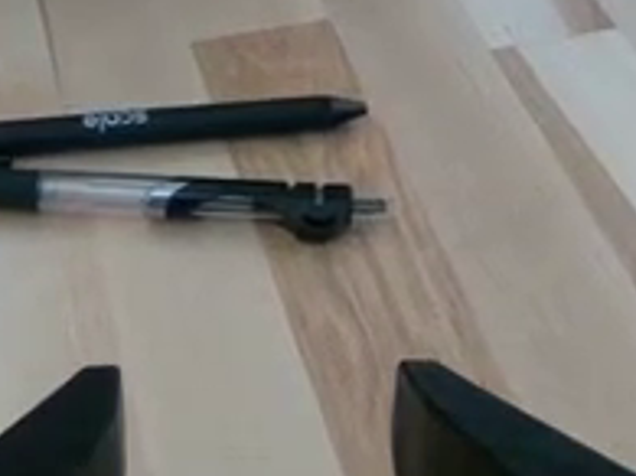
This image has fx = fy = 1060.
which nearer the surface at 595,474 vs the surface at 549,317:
the surface at 595,474
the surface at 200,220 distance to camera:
289 mm
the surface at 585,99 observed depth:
332 mm
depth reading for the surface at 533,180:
308 mm
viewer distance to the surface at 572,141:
320 mm
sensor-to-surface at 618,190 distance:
310 mm
